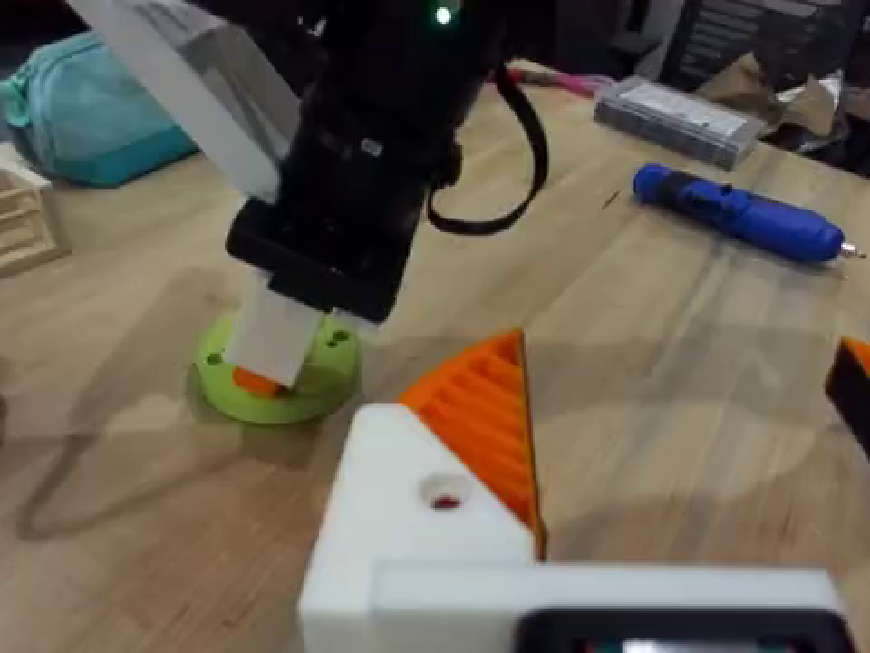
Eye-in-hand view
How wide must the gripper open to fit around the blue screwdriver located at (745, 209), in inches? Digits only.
1.8

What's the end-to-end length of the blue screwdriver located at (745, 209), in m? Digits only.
0.231

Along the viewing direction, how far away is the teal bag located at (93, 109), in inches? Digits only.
19.3

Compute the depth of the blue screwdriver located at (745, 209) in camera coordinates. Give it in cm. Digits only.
61.7

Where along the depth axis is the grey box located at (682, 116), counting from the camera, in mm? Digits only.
801

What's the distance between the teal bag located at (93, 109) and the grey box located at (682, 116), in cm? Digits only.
60.4

